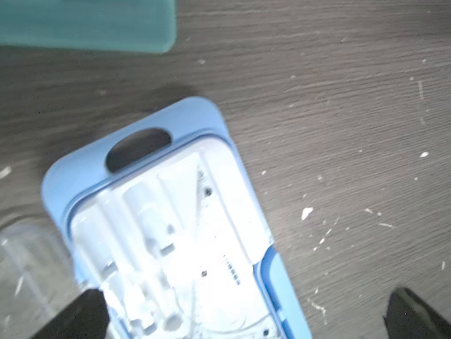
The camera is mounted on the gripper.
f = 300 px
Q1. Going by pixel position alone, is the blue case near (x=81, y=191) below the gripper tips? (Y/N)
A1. N

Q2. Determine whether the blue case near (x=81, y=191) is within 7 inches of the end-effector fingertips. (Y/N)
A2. Y

